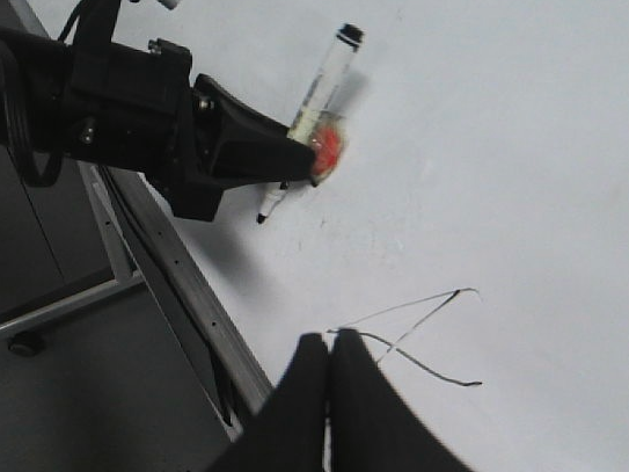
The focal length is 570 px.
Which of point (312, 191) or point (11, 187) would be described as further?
point (11, 187)

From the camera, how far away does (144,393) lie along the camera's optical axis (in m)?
1.338

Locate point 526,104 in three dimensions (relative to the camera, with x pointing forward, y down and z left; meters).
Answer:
(0.293, -0.069, -0.111)

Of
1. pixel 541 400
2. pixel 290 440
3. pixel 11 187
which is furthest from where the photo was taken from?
pixel 11 187

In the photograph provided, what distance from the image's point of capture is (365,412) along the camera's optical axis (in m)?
0.082

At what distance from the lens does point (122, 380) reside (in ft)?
4.469

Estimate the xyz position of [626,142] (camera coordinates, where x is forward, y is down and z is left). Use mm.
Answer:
(261, -44, -146)

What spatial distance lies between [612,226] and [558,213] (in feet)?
0.079

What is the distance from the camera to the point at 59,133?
27.6cm

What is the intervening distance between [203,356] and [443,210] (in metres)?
0.200

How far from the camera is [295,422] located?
0.079 m

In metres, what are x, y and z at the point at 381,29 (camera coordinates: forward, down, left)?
(0.363, -0.133, -0.043)

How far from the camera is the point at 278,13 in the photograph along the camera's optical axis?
42.4 cm

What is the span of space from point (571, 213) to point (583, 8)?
110 mm

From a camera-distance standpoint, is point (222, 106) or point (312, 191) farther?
point (312, 191)

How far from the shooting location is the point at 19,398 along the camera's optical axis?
1.336 meters

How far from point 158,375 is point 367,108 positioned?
1.164 m

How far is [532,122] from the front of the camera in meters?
0.289

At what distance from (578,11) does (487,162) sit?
0.090 m

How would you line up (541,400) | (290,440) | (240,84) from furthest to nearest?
1. (240,84)
2. (541,400)
3. (290,440)

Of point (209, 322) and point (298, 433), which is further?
point (209, 322)

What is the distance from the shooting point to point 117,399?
1332mm

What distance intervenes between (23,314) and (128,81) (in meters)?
1.310
